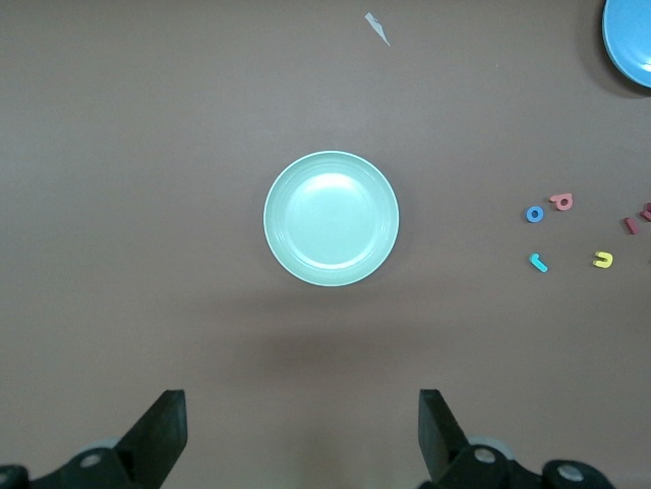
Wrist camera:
[request] How far is the green plate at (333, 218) from the end of the gripper fingers? A rough figure will do.
[reply] roughly 45 cm
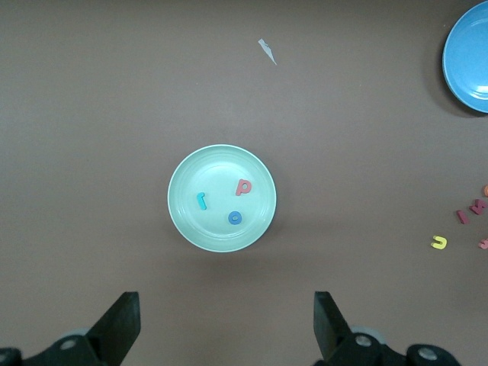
[request] How far is the round pale green plate at (180, 221) from the end of the gripper fingers? A rough figure will do.
[reply] roughly 40 cm
